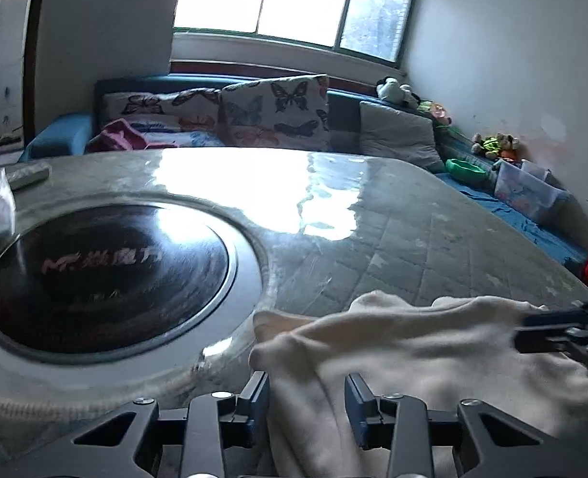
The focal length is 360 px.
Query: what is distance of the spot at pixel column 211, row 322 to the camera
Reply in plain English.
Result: 8.8 in.
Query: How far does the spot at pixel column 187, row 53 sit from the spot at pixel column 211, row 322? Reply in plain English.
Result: Best guess: 98.4 in.
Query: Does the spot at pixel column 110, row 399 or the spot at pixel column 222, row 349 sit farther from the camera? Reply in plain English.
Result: The spot at pixel column 222, row 349 is further away.
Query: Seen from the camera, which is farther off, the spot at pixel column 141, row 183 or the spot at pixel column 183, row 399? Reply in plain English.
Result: I'd go with the spot at pixel column 141, row 183.
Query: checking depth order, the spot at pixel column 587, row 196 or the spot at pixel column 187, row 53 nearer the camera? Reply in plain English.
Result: The spot at pixel column 587, row 196, by the look of it.
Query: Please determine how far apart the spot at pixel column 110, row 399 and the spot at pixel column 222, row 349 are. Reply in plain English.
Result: Straight line: 2.9 in.
